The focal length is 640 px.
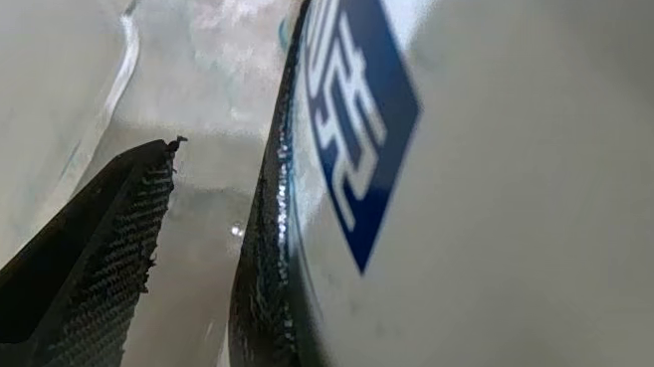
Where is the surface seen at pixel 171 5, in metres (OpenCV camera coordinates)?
(-0.080, -0.092, 0.338)

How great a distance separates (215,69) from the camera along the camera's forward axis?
1.075 feet

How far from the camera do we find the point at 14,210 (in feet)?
0.848

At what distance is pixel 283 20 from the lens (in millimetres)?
349

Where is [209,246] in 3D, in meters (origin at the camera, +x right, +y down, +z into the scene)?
(-0.052, 0.028, 0.289)

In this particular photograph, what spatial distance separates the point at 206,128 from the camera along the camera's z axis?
0.313 m

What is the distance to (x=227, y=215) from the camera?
0.297 meters

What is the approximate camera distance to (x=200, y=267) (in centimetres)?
28.4

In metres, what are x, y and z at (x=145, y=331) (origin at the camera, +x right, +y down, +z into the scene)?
(-0.076, 0.062, 0.269)

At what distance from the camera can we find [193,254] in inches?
11.27

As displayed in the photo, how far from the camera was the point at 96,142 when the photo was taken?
29.8 cm

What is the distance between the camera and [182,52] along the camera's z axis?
1.073 ft
